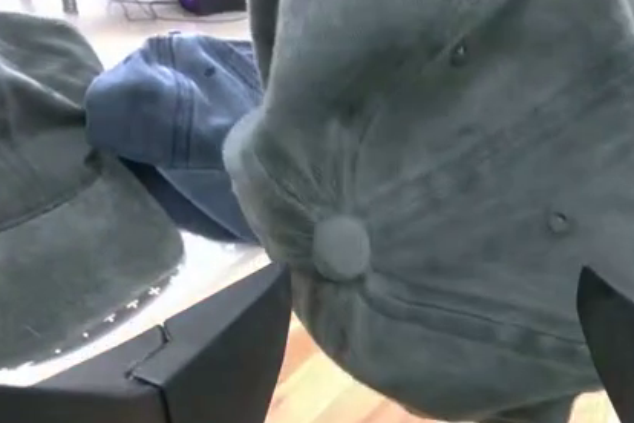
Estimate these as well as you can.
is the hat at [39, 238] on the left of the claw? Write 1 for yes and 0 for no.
1

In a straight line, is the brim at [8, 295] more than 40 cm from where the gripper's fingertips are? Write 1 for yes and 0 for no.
0

